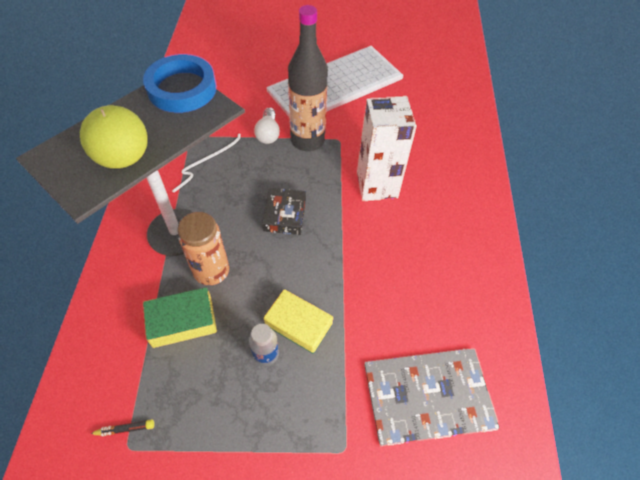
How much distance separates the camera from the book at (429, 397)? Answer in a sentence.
In this image, the depth of the book at (429, 397) is roughly 76.8 cm.
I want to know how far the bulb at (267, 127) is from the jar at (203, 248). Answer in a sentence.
The vector from the bulb at (267, 127) to the jar at (203, 248) has a length of 36.0 cm.
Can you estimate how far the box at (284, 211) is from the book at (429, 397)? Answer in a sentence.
The segment joining the book at (429, 397) and the box at (284, 211) has a length of 41.8 cm.
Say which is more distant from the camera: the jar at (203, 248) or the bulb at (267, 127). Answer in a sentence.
Seen from the camera, of the jar at (203, 248) and the bulb at (267, 127) the further one is the bulb.
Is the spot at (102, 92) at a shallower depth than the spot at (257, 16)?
No.
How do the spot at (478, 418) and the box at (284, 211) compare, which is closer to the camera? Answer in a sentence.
In this photo, of the spot at (478, 418) and the box at (284, 211), the one closer to the camera is the spot at (478, 418).
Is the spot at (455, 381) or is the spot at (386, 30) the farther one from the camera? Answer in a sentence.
Out of the spot at (455, 381) and the spot at (386, 30), the one further from the camera is the spot at (386, 30).
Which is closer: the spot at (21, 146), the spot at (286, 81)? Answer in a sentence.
From the camera's viewpoint, the closer of the spot at (21, 146) and the spot at (286, 81) is the spot at (286, 81).
